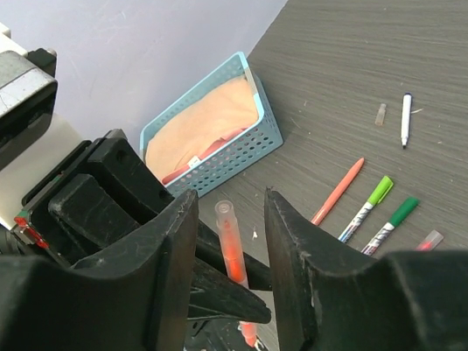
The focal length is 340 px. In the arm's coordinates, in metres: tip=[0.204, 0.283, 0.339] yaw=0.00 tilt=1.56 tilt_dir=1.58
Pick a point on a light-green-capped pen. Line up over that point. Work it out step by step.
Light-green-capped pen: pixel (369, 207)
Where the gripper would land: (420, 329)
Offset right in the image ≈ -0.013 m
Offset up in the image ≈ 0.143 m
Image right, in the arm's axes = (cos(yaw), sin(yaw)) = (cos(0.00), sin(0.00)) = (1.000, 0.000)
Image up, in the arm's axes = (-sin(yaw), cos(yaw)) = (0.000, 1.000)
Move = offset right × image right + offset up × image up = -0.013 × (1.000, 0.000) + 0.143 × (0.000, 1.000) = (-0.013, 0.143) m
Target = tip + move = (0.204, 0.283) + (-0.013, 0.143) = (0.191, 0.426) m
Length of the move = √((-0.013)² + 0.143²) = 0.144 m
Lined up before moving (within 0.02 m)? 0.144 ≥ 0.02, so no
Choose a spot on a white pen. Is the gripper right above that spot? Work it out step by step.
White pen: pixel (405, 118)
Where the gripper would land: (420, 329)
Offset right in the image ≈ 0.066 m, after correcting for the viewing angle (in raw pixels, the point is left of the landing spot)
Offset up in the image ≈ 0.250 m
Image right, in the arm's axes = (cos(yaw), sin(yaw)) = (cos(0.00), sin(0.00)) = (1.000, 0.000)
Image up, in the arm's axes = (-sin(yaw), cos(yaw)) = (0.000, 1.000)
Move = offset right × image right + offset up × image up = 0.066 × (1.000, 0.000) + 0.250 × (0.000, 1.000) = (0.066, 0.250) m
Target = tip + move = (0.204, 0.283) + (0.066, 0.250) = (0.270, 0.533) m
Length of the move = √(0.066² + 0.250²) = 0.259 m
Lined up (within 0.02 m)? 0.259 ≥ 0.02, so no
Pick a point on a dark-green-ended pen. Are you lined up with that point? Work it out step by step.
Dark-green-ended pen: pixel (393, 221)
Where the gripper would land: (420, 329)
Offset right in the image ≈ 0.009 m, after correcting for the viewing angle (in raw pixels, the point is left of the landing spot)
Offset up in the image ≈ 0.115 m
Image right, in the arm's axes = (cos(yaw), sin(yaw)) = (cos(0.00), sin(0.00)) = (1.000, 0.000)
Image up, in the arm's axes = (-sin(yaw), cos(yaw)) = (0.000, 1.000)
Move = offset right × image right + offset up × image up = 0.009 × (1.000, 0.000) + 0.115 × (0.000, 1.000) = (0.009, 0.115) m
Target = tip + move = (0.204, 0.283) + (0.009, 0.115) = (0.213, 0.398) m
Length of the move = √(0.009² + 0.115²) = 0.115 m
Lined up (within 0.02 m)? 0.115 ≥ 0.02, so no
